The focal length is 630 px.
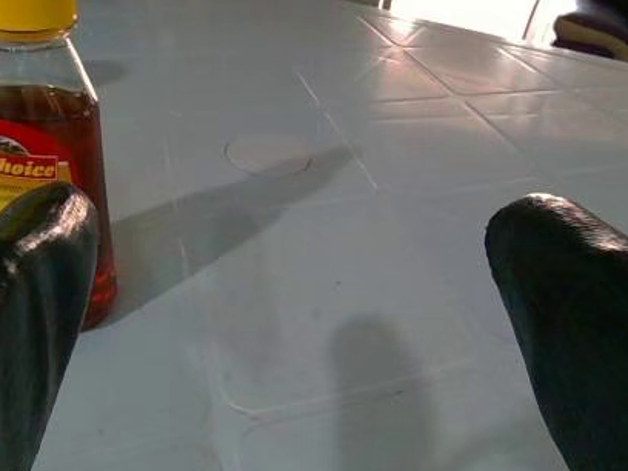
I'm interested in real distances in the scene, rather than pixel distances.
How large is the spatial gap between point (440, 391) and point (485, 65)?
406 mm

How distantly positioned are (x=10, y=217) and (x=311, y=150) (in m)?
0.30

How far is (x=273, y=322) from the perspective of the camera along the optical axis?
9.66 inches

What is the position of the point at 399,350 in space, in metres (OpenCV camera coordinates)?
(0.032, 0.043, 0.246)

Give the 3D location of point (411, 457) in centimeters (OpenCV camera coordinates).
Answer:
(3.0, 6.9, 20.6)

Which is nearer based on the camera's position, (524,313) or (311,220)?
(524,313)

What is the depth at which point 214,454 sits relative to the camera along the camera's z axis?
0.19m

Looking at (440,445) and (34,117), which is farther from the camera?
(440,445)

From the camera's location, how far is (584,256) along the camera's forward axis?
8.4cm

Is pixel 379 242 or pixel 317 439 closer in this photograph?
pixel 317 439

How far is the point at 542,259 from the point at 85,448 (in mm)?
152

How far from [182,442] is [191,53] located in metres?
0.37

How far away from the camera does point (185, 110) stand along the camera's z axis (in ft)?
1.29

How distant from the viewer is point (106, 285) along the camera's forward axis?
224mm

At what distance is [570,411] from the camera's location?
0.280 feet

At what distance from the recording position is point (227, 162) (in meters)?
0.35

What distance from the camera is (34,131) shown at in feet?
0.57

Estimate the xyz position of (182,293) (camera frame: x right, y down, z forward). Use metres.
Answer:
(-0.053, 0.023, 0.251)

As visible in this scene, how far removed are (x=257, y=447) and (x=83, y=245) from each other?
0.419 ft

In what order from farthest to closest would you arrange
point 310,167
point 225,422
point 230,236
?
point 310,167 > point 230,236 > point 225,422

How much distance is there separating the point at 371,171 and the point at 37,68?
0.23 m

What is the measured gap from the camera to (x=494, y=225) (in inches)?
4.14

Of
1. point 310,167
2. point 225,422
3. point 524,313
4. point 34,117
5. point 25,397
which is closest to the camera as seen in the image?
point 25,397
